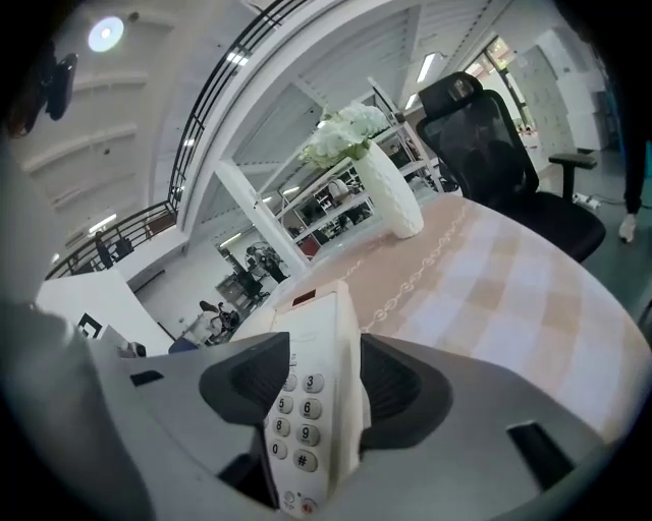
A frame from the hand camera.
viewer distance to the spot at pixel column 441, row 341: 10.2 cm
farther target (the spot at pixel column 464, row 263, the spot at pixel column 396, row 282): the spot at pixel column 396, row 282
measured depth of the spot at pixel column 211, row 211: 323.2 cm
